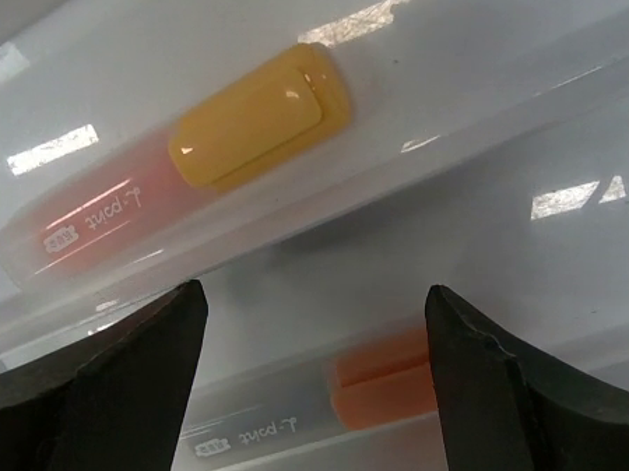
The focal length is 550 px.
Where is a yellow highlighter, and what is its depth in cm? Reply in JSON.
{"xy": [288, 104], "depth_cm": 13.1}
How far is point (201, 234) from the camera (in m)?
0.163
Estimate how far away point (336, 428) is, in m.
0.180
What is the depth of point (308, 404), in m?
0.179
